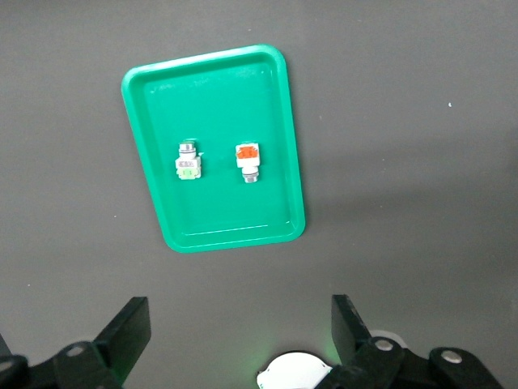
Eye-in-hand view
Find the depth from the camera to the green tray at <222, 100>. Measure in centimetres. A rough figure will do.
Around 52 centimetres

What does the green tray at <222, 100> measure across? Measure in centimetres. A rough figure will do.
Around 26 centimetres

